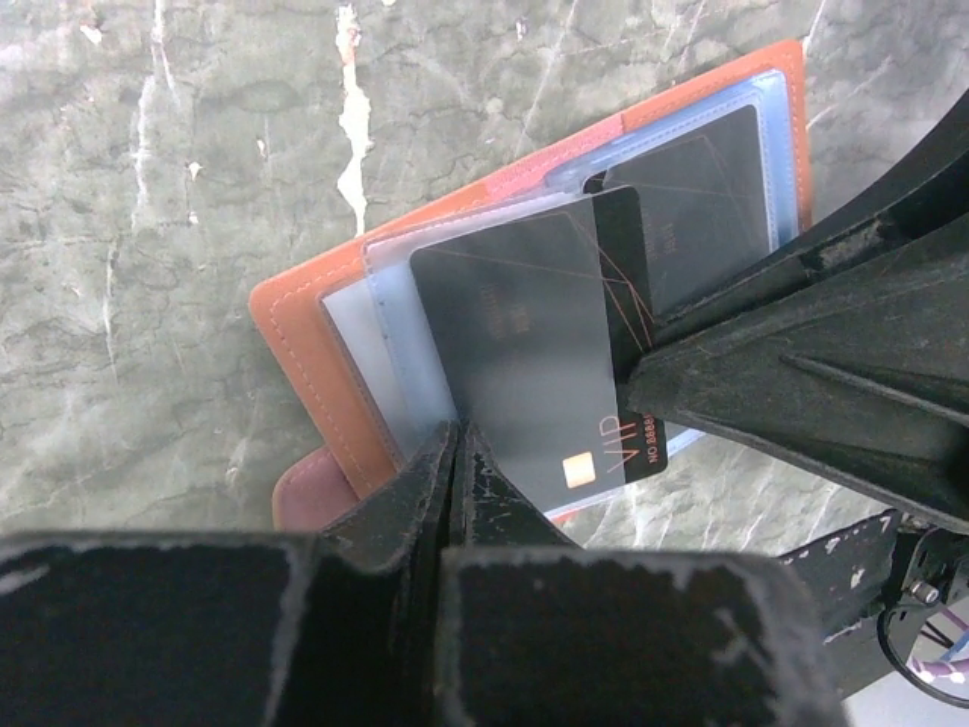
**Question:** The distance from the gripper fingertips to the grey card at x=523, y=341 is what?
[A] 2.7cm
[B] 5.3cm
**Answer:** A

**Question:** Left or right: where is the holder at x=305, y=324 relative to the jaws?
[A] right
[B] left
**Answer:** B

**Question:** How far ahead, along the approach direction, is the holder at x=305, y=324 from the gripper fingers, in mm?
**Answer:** 7mm

